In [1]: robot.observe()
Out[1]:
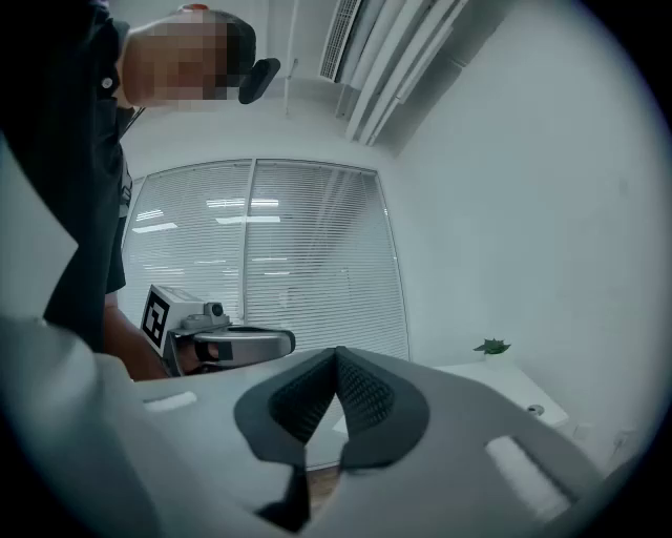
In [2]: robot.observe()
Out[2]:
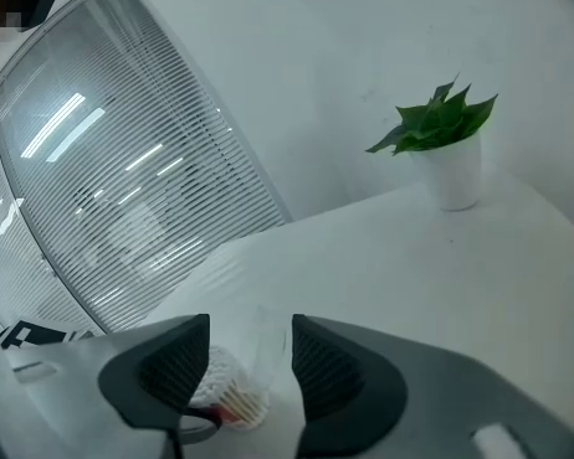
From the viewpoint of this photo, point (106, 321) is 25 inches away.
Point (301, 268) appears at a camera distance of 13 inches.
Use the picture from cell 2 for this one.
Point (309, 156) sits 28 inches from the camera.
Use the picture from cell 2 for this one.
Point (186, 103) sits 23 inches from the camera.
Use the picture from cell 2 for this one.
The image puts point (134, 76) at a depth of 18 inches.
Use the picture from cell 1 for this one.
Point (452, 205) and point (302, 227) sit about 43 inches from each other.
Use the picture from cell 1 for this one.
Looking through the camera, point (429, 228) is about 47 inches away.
